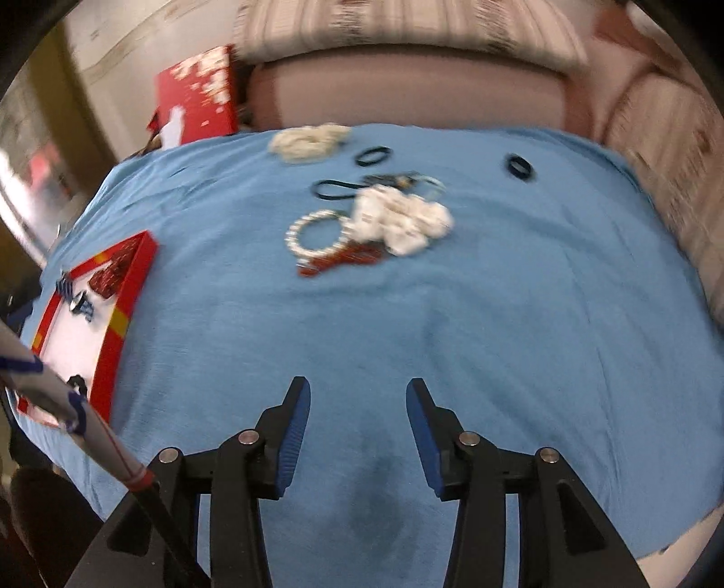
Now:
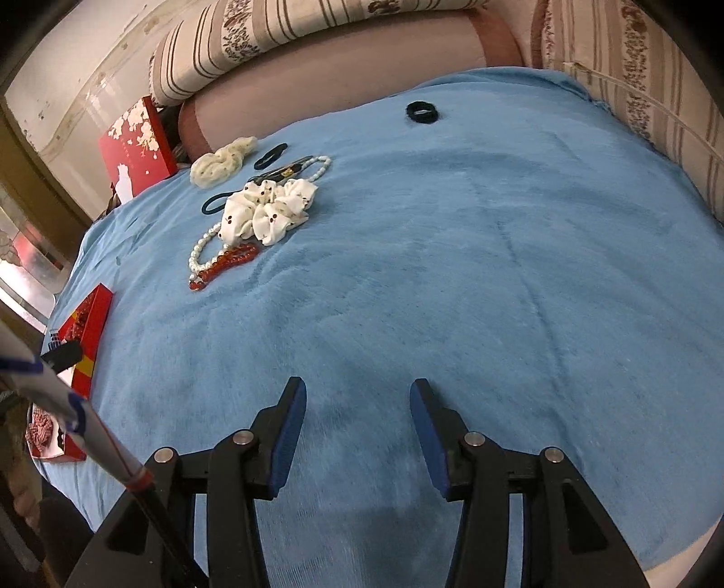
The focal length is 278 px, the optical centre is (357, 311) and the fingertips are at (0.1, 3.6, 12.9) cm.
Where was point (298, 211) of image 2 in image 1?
[436, 234]
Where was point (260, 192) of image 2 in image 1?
[392, 198]
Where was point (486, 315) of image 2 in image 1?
[577, 370]
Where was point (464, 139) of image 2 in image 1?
[557, 210]
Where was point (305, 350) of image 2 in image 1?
[458, 371]
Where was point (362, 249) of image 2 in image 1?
[490, 289]
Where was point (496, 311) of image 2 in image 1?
[582, 371]
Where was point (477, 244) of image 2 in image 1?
[571, 312]
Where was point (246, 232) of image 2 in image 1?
[376, 235]
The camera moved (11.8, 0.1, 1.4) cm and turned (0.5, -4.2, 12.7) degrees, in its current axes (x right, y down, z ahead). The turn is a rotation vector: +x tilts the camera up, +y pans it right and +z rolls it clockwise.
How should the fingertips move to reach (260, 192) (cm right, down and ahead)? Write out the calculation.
In image 1: (392, 198)
Lens distortion: too large to triangulate
Depth by eye ≈ 23.0 cm
Right of the camera ≈ -9.0 cm
Down from the camera ≈ -11.1 cm
Offset = (right, down, depth) − fingertips = (-9.0, -11.1, 23.0) − (0.1, 3.6, 12.9) = (-9.1, -14.7, 10.1) cm
Between the fingers? no
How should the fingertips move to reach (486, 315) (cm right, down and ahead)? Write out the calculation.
In image 1: (577, 370)
Lens distortion: too large to triangulate
Depth by eye ≈ 13.7 cm
Right of the camera ≈ 6.8 cm
Down from the camera ≈ 0.2 cm
Offset = (right, down, depth) − fingertips = (6.8, 0.2, 13.7) − (0.1, 3.6, 12.9) = (6.7, -3.4, 0.8) cm
Between the fingers? no
